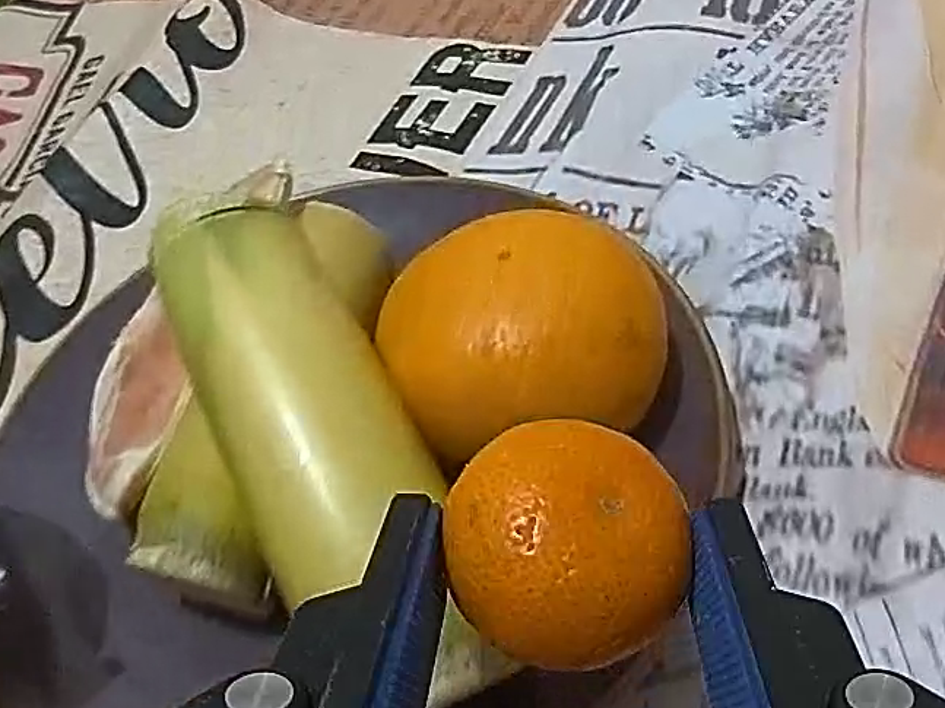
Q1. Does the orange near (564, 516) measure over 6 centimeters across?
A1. No.

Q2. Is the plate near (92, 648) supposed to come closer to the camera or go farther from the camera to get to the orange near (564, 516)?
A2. Closer.

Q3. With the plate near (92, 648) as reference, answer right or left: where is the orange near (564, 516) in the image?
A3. Right.

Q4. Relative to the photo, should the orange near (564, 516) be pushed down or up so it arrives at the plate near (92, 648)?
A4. Down.

